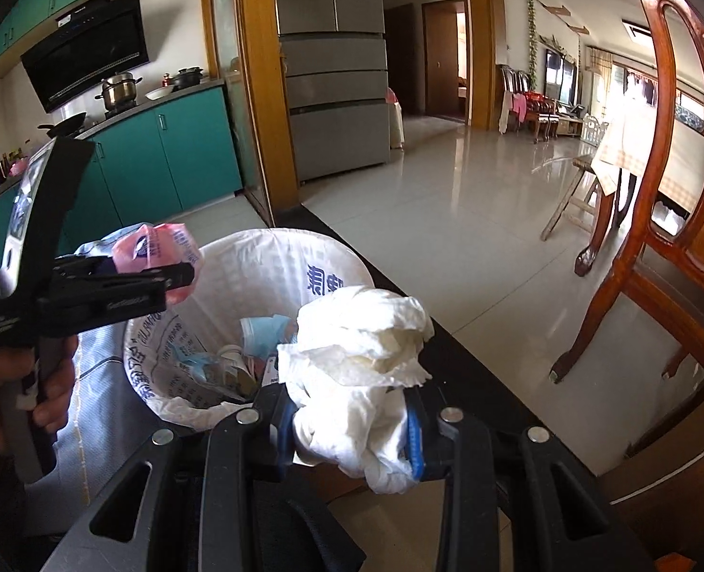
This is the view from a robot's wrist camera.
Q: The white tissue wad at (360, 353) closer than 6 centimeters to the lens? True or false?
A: false
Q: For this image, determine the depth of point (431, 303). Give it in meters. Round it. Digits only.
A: 0.96
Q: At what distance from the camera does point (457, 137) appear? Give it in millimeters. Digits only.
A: 2861
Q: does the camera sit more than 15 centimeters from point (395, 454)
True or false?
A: false
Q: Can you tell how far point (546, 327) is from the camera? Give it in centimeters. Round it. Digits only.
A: 82
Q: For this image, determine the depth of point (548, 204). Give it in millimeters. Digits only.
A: 1536
